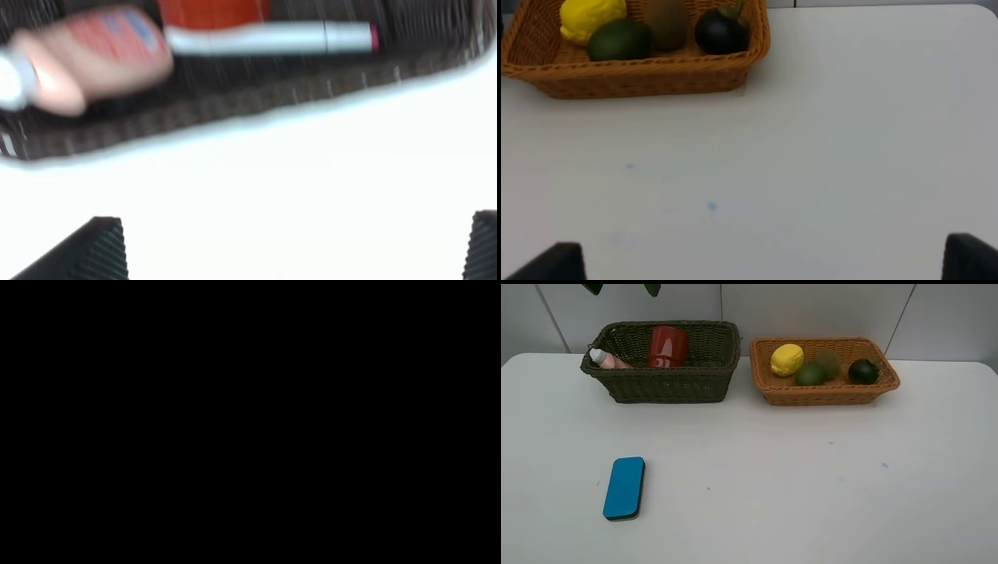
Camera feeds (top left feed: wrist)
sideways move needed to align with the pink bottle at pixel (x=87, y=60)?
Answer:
11.1 cm to the left, approximately.
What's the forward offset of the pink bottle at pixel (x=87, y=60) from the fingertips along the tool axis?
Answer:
18.0 cm.
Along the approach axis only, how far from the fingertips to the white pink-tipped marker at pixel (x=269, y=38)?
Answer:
24.3 cm forward.
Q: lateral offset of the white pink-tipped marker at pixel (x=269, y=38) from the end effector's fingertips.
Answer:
I'd say 1.0 cm to the left.
